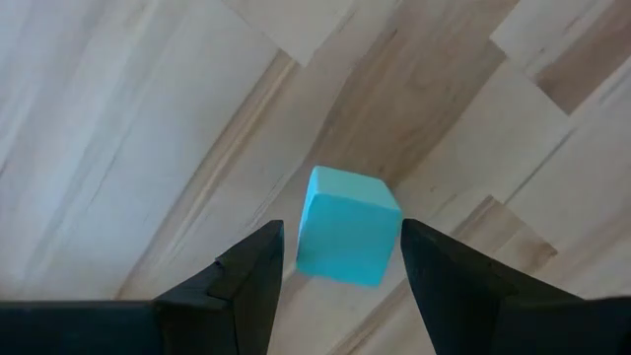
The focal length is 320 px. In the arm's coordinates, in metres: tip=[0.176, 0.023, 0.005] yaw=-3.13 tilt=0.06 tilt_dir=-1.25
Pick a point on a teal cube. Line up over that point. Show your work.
Teal cube: pixel (347, 227)
Spot straight below the gripper: (347, 235)
Error right in the picture ≈ 0.000 m
Error up in the picture ≈ 0.007 m
Picture right, in the arm's axes = (cos(yaw), sin(yaw)) = (cos(-3.13), sin(-3.13)) = (-1.000, -0.012)
Picture up, in the arm's axes = (-sin(yaw), cos(yaw)) = (0.012, -1.000)
Move = error right × picture right + error up × picture up = 0.000 × (-1.000, -0.012) + 0.007 × (0.012, -1.000) = (0.000, -0.007) m
Target = tip + move = (0.176, 0.023) + (0.000, -0.007) = (0.176, 0.016) m
Distance to move = √(0.000² + (-0.007)²) = 0.007 m
Lined up to begin with (within 0.02 m)? 0.007 < 0.02, so yes
